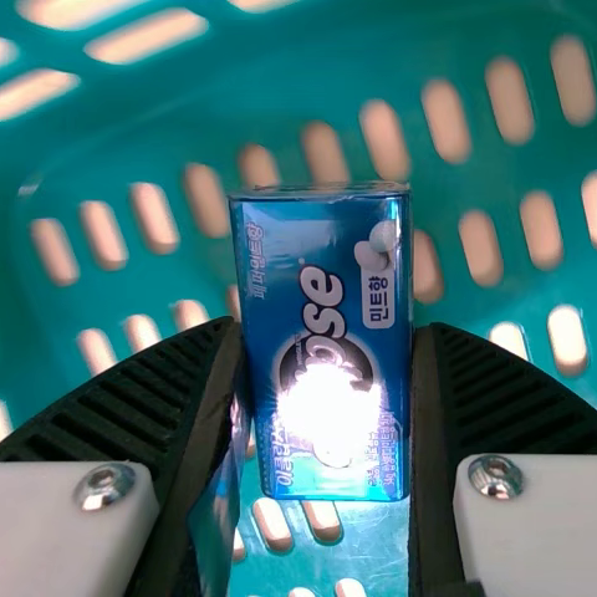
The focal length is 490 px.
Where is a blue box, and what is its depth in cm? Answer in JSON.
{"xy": [323, 251], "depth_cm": 10.3}
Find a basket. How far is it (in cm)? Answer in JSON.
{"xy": [576, 139], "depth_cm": 14.3}
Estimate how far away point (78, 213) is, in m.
0.156
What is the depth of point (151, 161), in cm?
15.2
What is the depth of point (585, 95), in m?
0.140
